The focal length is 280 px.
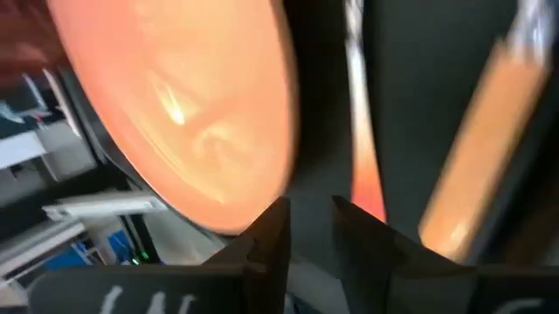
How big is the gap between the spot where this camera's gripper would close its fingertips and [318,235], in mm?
102

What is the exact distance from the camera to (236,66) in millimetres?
169

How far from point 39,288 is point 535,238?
15.0cm

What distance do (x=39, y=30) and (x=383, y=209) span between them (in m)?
0.306

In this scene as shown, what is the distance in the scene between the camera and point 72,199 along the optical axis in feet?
1.257

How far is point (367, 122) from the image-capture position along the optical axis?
0.135m

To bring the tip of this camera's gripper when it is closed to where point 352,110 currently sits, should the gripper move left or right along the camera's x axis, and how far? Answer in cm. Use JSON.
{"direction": "right", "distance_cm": 2.5}

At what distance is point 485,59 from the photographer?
98 millimetres

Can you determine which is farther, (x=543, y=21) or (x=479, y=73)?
(x=479, y=73)

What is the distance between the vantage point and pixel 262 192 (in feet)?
0.581

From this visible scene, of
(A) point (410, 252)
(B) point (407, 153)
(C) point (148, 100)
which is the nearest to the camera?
(A) point (410, 252)

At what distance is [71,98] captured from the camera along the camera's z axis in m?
0.377

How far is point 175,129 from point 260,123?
10.5 cm

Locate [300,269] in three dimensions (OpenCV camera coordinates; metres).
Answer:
(0.017, 0.091, 0.234)

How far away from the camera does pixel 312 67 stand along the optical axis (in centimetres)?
14.1

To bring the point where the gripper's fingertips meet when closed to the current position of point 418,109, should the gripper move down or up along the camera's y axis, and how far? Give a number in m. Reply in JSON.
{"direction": "up", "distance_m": 0.039}

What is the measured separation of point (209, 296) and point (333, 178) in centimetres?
13.8

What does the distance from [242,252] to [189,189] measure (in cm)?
19.5

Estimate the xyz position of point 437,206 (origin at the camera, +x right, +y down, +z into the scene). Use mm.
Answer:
(70, 21, 126)

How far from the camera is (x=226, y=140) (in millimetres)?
211

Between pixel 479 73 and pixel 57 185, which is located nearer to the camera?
pixel 479 73

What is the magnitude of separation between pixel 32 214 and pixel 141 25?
0.313 m

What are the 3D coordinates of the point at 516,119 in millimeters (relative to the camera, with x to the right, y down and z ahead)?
(79, -13, 94)

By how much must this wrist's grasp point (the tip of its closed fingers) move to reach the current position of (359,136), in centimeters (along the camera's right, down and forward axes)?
(2.8, -3.0, 3.2)

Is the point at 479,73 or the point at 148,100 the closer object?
the point at 479,73

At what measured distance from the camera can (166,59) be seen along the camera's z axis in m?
0.212

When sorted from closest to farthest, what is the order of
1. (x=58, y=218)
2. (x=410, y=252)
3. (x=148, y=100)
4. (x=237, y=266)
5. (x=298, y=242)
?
(x=237, y=266), (x=410, y=252), (x=298, y=242), (x=148, y=100), (x=58, y=218)
